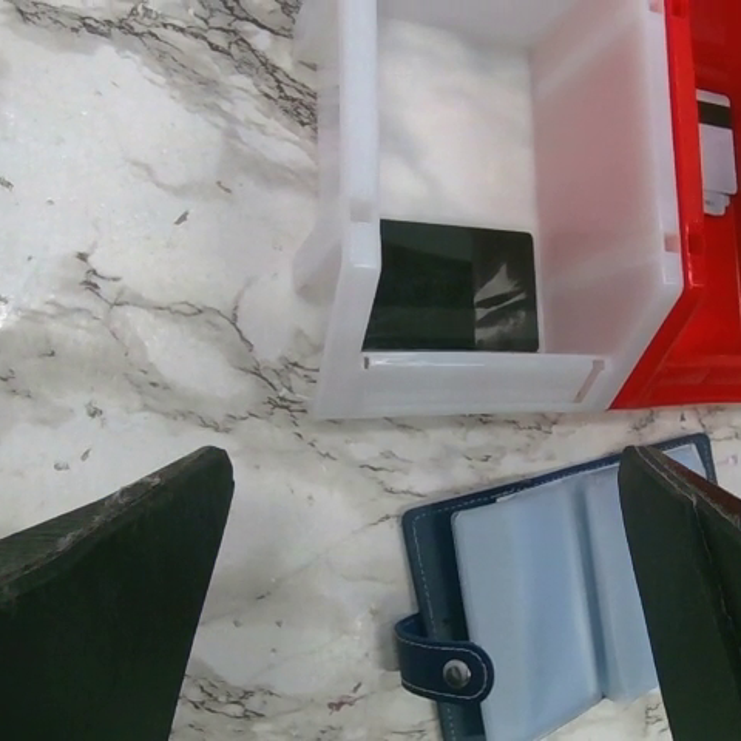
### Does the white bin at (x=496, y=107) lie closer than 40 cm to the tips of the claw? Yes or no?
yes

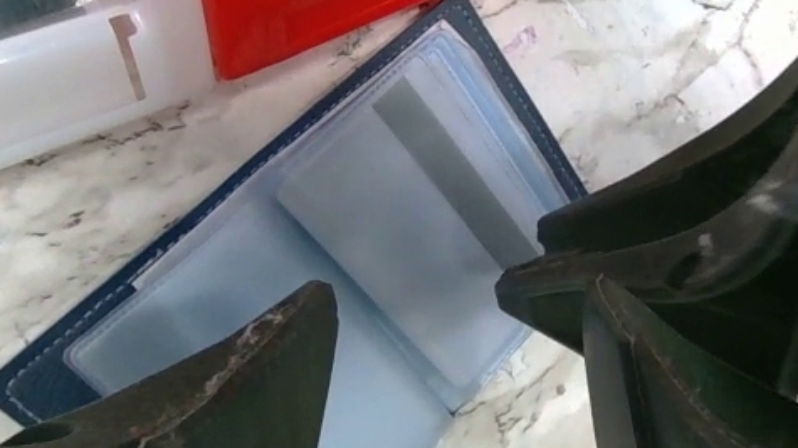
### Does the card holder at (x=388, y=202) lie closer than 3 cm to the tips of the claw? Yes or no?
no

